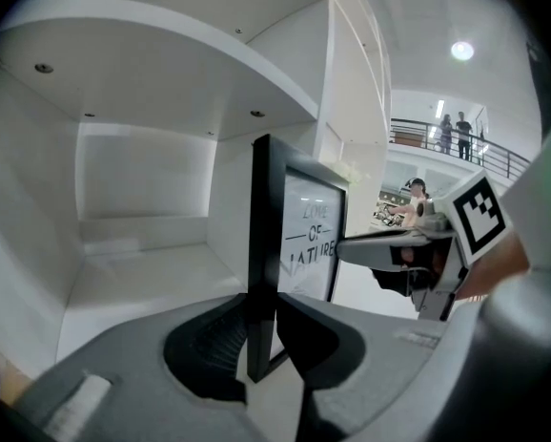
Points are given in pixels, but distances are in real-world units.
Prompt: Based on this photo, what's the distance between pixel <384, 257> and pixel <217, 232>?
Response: 28.7 cm

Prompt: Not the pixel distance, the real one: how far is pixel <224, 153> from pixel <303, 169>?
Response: 21.8 cm

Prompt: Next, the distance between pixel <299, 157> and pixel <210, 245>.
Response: 29.1 cm

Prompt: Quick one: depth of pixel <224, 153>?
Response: 26.5 cm

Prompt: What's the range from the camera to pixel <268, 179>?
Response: 9.1 cm

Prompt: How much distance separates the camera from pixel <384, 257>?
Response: 11.7 cm

